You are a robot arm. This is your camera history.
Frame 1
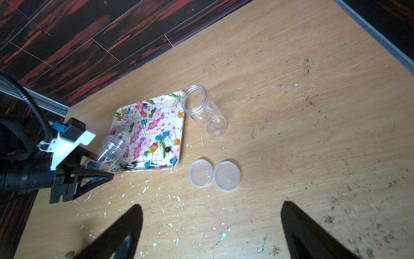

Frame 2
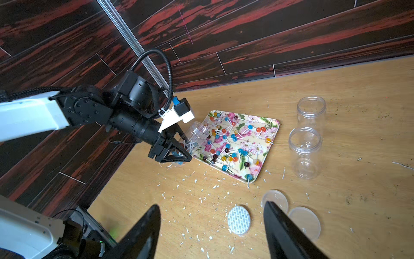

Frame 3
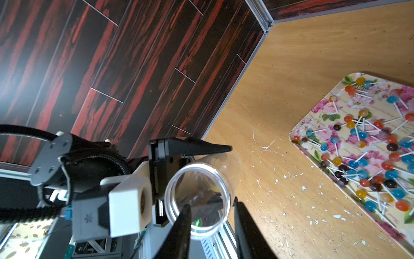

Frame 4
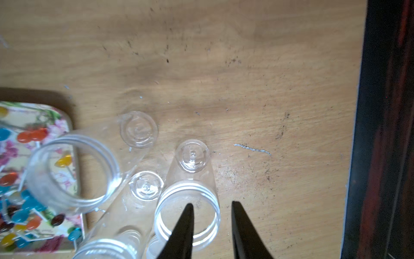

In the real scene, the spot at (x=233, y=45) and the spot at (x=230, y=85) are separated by five centimetres, point to point.
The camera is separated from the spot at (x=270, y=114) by twenty-two centimetres.
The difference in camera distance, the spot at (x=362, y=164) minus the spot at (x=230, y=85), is five centimetres.
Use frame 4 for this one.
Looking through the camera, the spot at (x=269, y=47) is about twenty centimetres away.
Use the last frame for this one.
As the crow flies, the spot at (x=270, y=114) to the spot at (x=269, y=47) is nine centimetres.
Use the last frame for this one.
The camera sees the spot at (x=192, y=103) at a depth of twenty-one centimetres.
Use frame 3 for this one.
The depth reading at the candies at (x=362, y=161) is twenty-nine centimetres.
